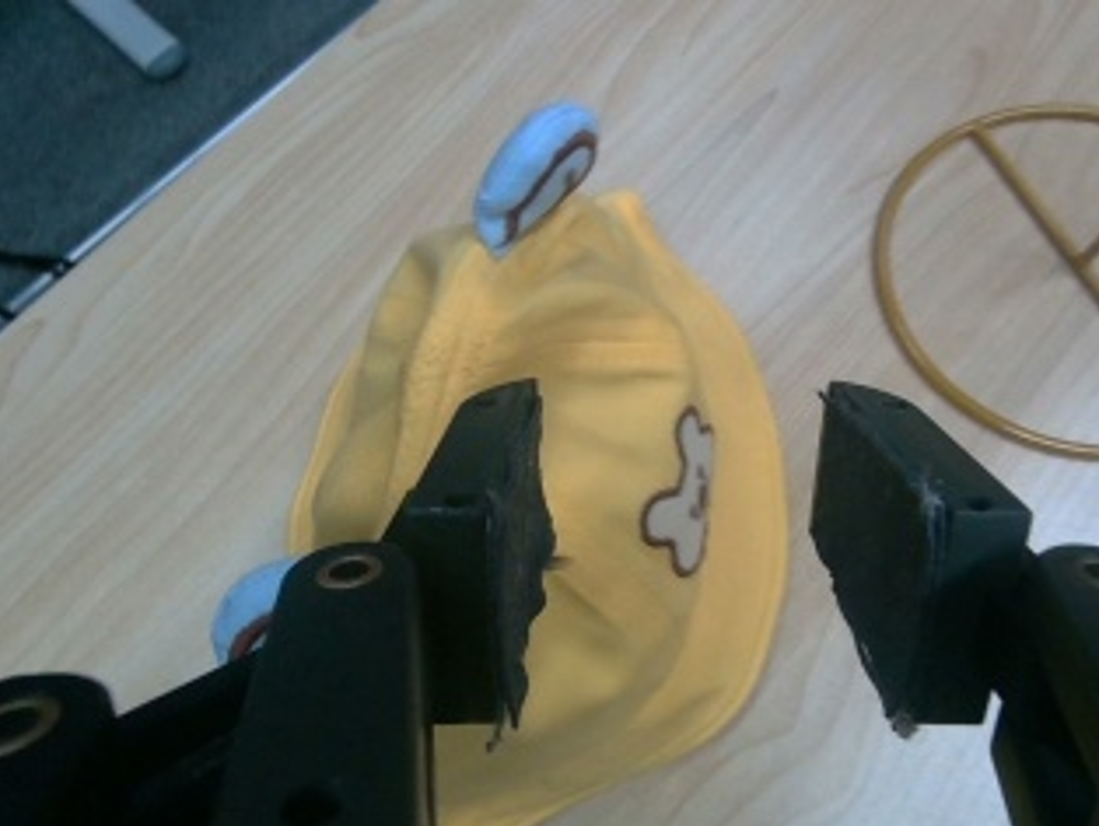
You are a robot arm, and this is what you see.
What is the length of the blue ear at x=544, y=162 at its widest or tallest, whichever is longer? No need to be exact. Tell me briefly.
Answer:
I make the blue ear at x=544, y=162 about 0.04m.
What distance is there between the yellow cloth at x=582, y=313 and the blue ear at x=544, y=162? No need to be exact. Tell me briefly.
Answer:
The distance is about 0.04m.
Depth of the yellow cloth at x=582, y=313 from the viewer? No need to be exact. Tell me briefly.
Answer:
It's roughly 0.19m from the lens.
